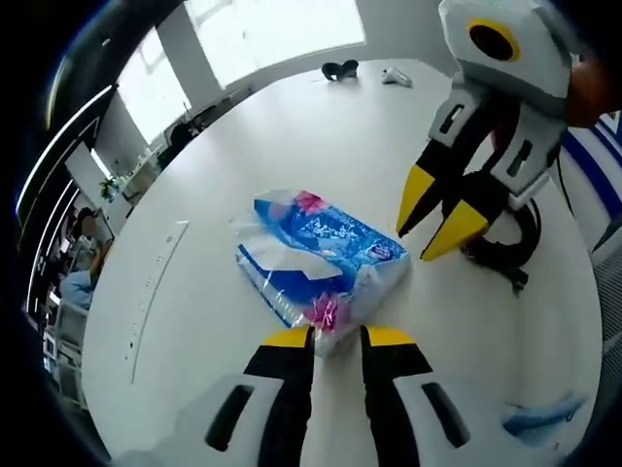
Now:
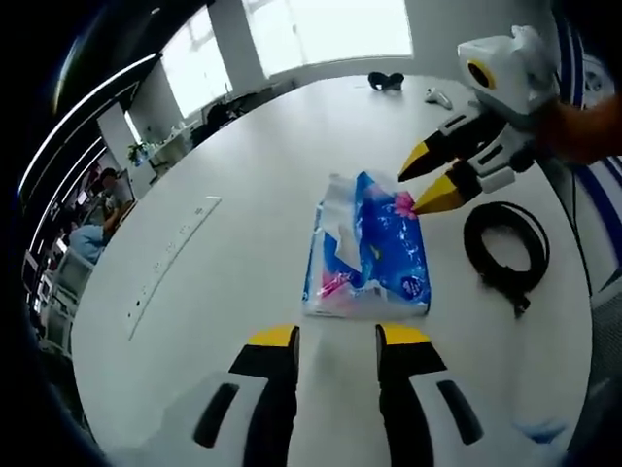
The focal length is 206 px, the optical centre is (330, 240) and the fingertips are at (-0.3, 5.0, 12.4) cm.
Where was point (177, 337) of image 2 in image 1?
[172, 371]
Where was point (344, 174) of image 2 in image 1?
[308, 171]
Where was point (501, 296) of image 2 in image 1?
[496, 273]
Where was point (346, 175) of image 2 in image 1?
[310, 172]
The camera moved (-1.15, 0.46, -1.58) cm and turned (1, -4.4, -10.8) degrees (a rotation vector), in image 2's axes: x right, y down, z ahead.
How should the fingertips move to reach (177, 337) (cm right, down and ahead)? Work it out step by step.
Match in image 1: (172, 371)
Lens distortion: too large to triangulate
Depth by eye ≈ 16.7 cm
Right of the camera ≈ -17.6 cm
Down from the camera ≈ 11.1 cm
From the fingertips = (right, down, depth) − fingertips = (-17.6, 11.1, 16.7) − (-0.3, 5.0, 12.4) = (-17.3, 6.1, 4.3) cm
Between the fingers? no
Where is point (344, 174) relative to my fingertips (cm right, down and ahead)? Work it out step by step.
Match in image 1: (308, 171)
Lens distortion: small
With the camera's turn undone = (308, 171) rotated by (-1, 4.4, 10.8) degrees = (337, 174)
Disparity in x = 337 − 344 = -7 px, too small to triangulate
Depth by eye ≈ 28.5 cm
Right of the camera ≈ 2.0 cm
Down from the camera ≈ -9.4 cm
From the fingertips = (right, down, depth) − fingertips = (2.0, -9.4, 28.5) − (-0.3, 5.0, 12.4) = (2.3, -14.4, 16.1) cm
Between the fingers? no
